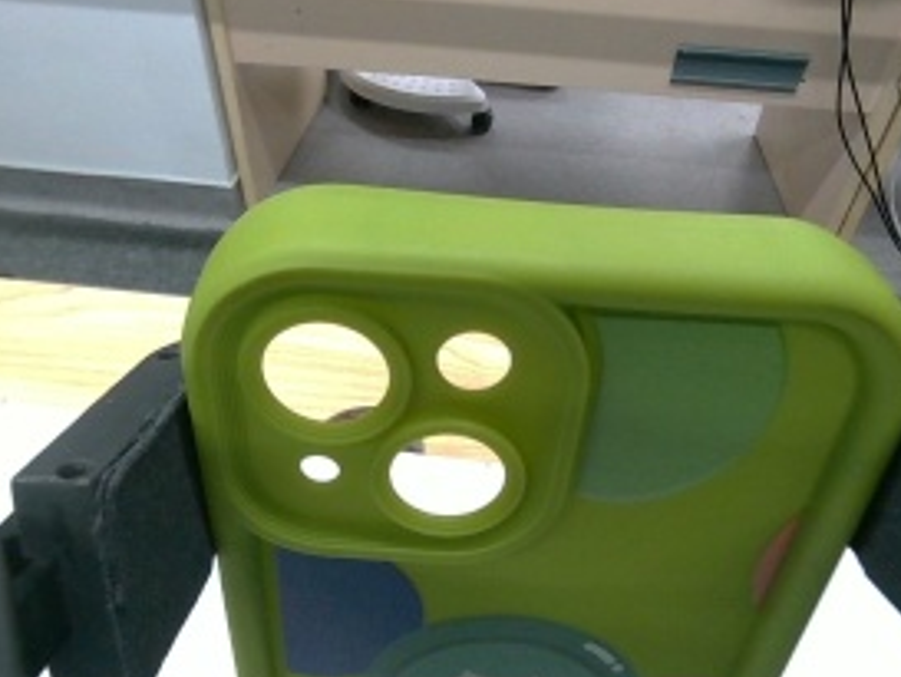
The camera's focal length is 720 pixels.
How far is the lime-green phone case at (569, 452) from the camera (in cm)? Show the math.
Real size ≈ 7.4 cm
Opposite edges: (202, 452), (889, 452)
Size in pixels = 889 - 202 = 687 px
Distance = focal length · real size / size in pixels = 720 · 7.4 / 687 = 7.8 cm
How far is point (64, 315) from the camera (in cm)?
36.6
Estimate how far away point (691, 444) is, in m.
0.08
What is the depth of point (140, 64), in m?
1.30
